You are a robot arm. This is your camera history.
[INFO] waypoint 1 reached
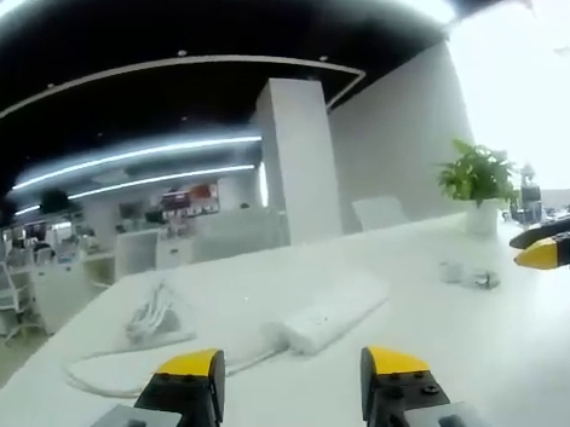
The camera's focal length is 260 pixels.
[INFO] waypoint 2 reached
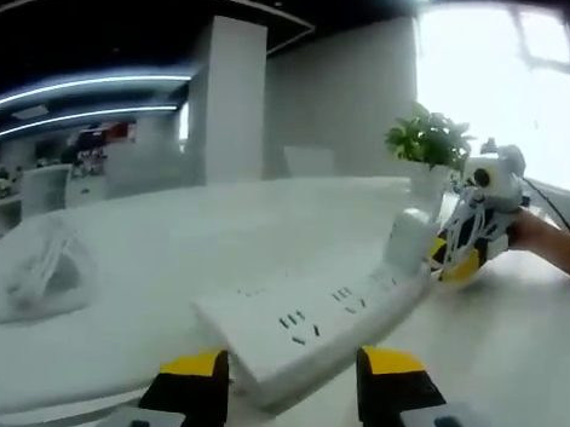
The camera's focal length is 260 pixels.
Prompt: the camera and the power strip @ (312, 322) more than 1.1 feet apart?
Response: no

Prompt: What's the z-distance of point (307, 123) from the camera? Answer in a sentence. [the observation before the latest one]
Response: The z-distance from the camera to point (307, 123) is 10.1 feet.

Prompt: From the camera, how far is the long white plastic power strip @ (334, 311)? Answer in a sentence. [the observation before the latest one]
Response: The range from the camera to the long white plastic power strip @ (334, 311) is 1.0 feet.

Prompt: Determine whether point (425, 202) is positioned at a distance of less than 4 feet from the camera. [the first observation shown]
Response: no

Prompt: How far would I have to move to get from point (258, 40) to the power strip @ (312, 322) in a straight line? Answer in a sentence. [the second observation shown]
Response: The distance separating point (258, 40) and the power strip @ (312, 322) is roughly 11.0 feet.

